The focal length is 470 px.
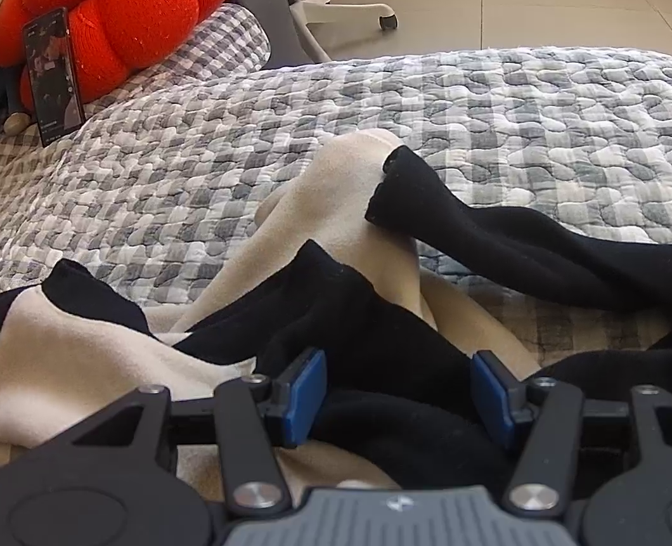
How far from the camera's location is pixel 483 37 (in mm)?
1158

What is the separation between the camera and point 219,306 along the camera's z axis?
0.609 feet

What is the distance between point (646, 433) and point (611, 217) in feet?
0.616

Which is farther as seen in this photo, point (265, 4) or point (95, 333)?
point (265, 4)

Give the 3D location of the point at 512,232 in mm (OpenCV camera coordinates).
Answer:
(78, -18, 198)

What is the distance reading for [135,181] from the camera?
0.369 metres

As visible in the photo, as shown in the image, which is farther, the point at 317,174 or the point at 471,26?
the point at 471,26

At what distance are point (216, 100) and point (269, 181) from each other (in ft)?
0.495

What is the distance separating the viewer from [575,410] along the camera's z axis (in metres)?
0.077

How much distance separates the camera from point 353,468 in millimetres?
119

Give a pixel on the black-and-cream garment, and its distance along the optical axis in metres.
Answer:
(329, 307), 0.146 metres

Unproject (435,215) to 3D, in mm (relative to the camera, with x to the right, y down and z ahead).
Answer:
(37, -21, 171)

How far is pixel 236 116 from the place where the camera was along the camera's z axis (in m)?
0.381

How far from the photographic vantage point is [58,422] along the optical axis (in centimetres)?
14.1

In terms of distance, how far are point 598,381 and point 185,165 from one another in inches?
12.83

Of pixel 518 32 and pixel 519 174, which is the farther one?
pixel 518 32

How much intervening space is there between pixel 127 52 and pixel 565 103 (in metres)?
0.489

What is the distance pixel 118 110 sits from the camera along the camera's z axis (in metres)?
0.446
